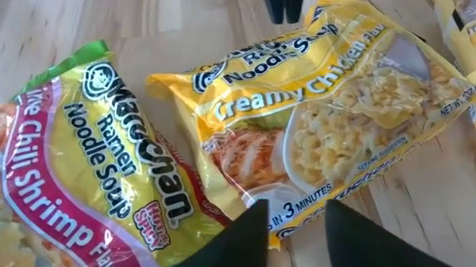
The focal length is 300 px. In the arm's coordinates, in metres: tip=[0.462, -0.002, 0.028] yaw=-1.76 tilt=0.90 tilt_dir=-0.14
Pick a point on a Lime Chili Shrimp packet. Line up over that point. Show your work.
Lime Chili Shrimp packet: pixel (77, 186)
Going straight down, the gripper lands at: (301, 230)
Gap right in the picture: about -0.091 m
Gap up in the picture: about 0.014 m
Picture right, in the arm's axes = (cos(yaw), sin(yaw)) = (cos(-1.76), sin(-1.76)) = (-0.188, -0.982)
Picture up, in the arm's axes = (-sin(yaw), cos(yaw)) = (0.982, -0.188)
Move = gap right * picture right + gap up * picture up = -0.091 * (-0.188, -0.982) + 0.014 * (0.982, -0.188) = (0.031, 0.087) m
Goal = tip + move = (0.462, -0.002) + (0.031, 0.087) = (0.493, 0.085) m
Distance to move = sqrt(0.031^2 + 0.087^2) = 0.092 m
Lined up before the move (within 0.02 m)? 0.092 >= 0.02, so no
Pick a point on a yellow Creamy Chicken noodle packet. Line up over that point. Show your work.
Yellow Creamy Chicken noodle packet: pixel (336, 103)
Going straight down, the gripper lands at: (301, 230)
Gap right in the picture: about 0.018 m
Gap up in the picture: about 0.050 m
Picture right, in the arm's axes = (cos(yaw), sin(yaw)) = (cos(-1.76), sin(-1.76)) = (-0.188, -0.982)
Picture up, in the arm's axes = (-sin(yaw), cos(yaw)) = (0.982, -0.188)
Move = gap right * picture right + gap up * picture up = 0.018 * (-0.188, -0.982) + 0.050 * (0.982, -0.188) = (0.046, -0.027) m
Goal = tip + move = (0.462, -0.002) + (0.046, -0.027) = (0.508, -0.029) m
Distance to move = sqrt(0.046^2 + (-0.027)^2) = 0.053 m
Lined up before the move (within 0.02 m)? 0.053 >= 0.02, so no
